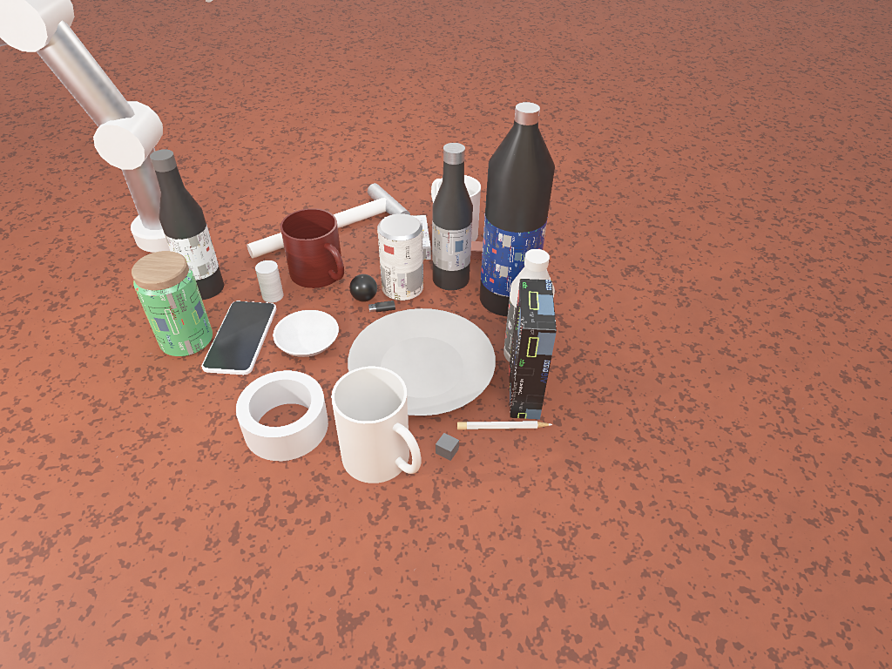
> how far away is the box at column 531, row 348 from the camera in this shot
Roughly 74.2 centimeters.
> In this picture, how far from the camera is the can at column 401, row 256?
Roughly 93.3 centimeters.
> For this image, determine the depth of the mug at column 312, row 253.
Roughly 97.1 centimeters.
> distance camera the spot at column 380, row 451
Roughly 72.0 centimeters.
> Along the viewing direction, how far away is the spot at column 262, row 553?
Roughly 69.6 centimeters.
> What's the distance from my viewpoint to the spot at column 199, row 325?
Roughly 88.5 centimeters.
